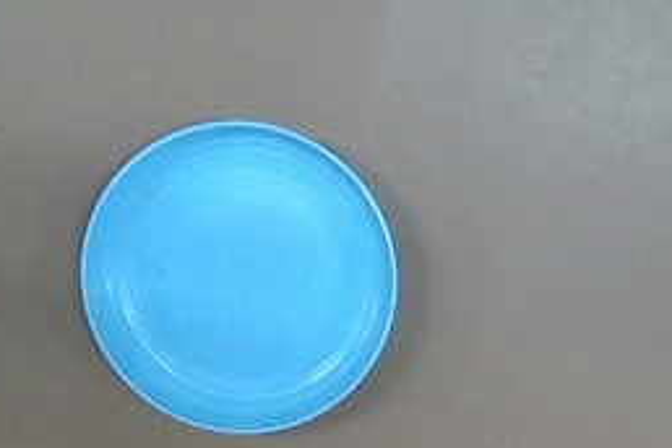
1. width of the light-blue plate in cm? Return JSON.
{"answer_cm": 19.8}
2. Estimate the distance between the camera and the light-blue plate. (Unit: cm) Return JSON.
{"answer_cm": 64.3}
